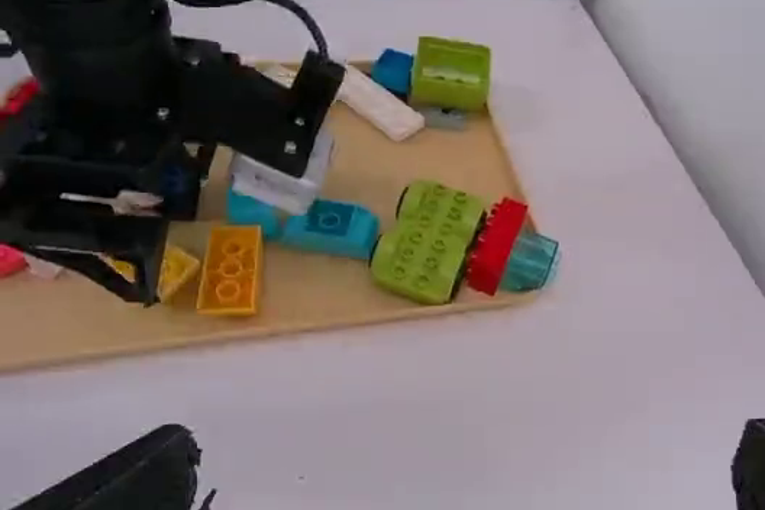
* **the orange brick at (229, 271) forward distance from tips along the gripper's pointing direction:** 0.244 m
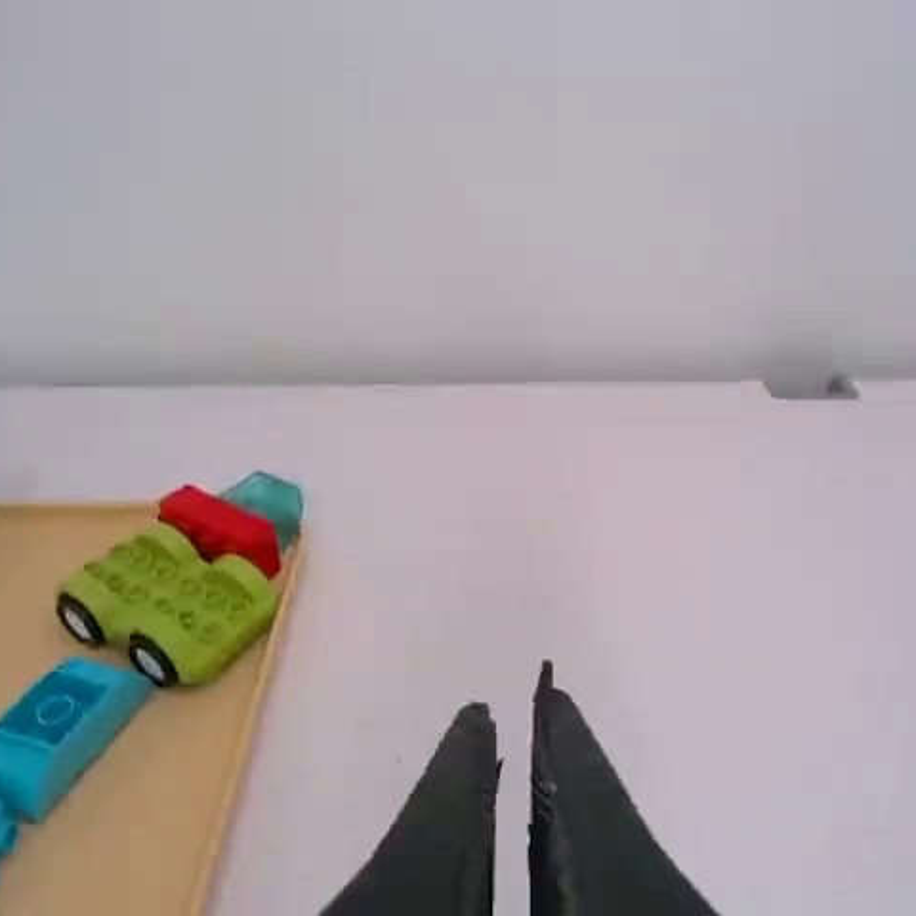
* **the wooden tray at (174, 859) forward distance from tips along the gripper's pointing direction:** 0.103 m
